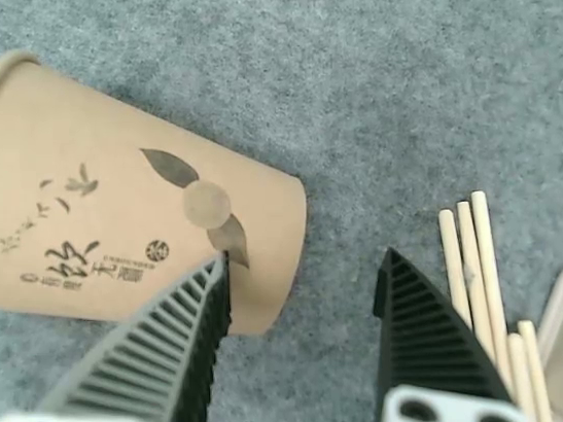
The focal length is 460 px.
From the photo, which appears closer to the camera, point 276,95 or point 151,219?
point 151,219

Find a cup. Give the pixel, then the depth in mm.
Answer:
[128, 227], 125 mm

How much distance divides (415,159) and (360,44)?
0.058 metres

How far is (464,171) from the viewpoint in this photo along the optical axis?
0.674 feet

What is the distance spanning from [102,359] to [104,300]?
0.148 ft

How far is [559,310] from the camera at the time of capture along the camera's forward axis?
19.2 cm

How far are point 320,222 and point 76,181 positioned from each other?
100 millimetres

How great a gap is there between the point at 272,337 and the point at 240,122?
0.089 metres

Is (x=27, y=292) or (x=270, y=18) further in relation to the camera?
(x=270, y=18)

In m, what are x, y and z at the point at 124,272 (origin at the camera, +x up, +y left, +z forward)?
(-0.017, 0.043, 0.127)

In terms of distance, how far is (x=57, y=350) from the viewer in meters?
0.164

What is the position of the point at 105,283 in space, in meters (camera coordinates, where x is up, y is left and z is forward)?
(-0.020, 0.048, 0.126)

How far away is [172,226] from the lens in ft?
0.430

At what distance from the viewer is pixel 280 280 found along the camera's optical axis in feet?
0.495

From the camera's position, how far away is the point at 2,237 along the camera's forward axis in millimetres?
112

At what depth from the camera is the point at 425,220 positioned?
0.649 feet

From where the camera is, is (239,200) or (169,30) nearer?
(239,200)

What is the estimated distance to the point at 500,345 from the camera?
17.9 centimetres
